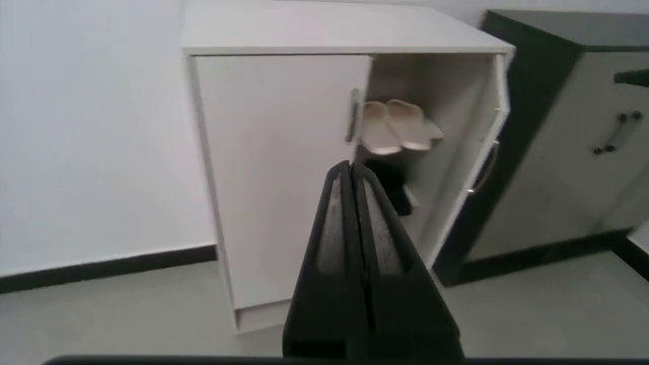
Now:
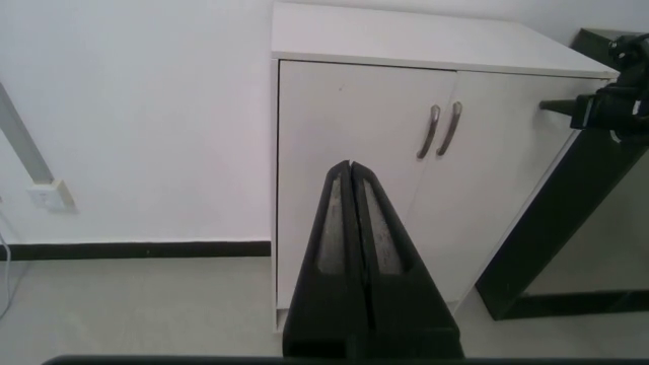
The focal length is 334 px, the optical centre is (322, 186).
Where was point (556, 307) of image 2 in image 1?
[498, 268]
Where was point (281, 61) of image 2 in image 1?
[195, 57]
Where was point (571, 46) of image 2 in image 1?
[479, 26]
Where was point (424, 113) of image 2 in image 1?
[345, 97]
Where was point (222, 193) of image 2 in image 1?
[165, 200]
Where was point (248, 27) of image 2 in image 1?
[167, 27]
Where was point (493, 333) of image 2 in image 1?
[446, 299]
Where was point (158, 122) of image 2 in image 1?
[83, 133]
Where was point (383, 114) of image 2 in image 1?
[306, 101]
